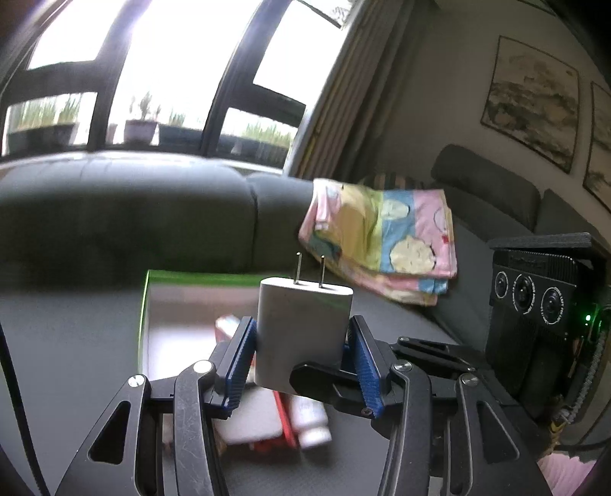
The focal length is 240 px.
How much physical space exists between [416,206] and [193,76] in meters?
1.181

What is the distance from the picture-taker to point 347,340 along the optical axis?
4.67 inches

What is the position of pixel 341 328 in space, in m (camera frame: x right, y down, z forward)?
(0.018, 0.032, 0.105)

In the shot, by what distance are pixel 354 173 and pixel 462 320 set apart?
1.050 metres

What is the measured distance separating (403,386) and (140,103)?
1.315 meters

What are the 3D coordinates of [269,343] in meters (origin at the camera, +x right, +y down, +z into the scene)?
(-0.017, 0.041, 0.111)

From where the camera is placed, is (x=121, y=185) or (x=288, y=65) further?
(x=288, y=65)

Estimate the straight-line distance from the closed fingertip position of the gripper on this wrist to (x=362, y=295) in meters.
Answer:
0.595

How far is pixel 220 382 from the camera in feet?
0.240

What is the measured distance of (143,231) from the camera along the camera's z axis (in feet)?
1.391

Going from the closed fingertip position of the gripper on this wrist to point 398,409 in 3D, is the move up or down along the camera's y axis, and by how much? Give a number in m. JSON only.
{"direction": "down", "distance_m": 0.017}

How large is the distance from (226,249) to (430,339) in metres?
0.643

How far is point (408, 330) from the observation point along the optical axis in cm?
61.7

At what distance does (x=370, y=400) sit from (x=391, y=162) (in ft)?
4.609

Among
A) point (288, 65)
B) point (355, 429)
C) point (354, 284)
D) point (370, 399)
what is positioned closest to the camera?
point (370, 399)

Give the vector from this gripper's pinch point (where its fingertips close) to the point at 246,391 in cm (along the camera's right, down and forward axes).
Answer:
(-7.2, 13.2, 12.9)

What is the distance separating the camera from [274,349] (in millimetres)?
110

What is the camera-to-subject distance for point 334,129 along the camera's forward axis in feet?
3.494

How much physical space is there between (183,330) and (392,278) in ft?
2.144

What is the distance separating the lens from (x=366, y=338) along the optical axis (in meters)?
0.101

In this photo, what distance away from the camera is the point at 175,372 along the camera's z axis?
0.289 metres

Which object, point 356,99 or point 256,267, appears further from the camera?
point 356,99

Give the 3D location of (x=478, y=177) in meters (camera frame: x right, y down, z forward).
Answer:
(0.780, -0.371, 0.785)

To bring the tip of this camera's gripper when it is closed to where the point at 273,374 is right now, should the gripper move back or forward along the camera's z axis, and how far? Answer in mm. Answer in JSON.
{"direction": "back", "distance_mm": 18}

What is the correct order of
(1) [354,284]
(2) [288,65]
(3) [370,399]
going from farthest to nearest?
(2) [288,65] > (1) [354,284] > (3) [370,399]

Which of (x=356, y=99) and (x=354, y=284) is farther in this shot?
(x=356, y=99)

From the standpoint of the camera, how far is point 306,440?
24.1 cm
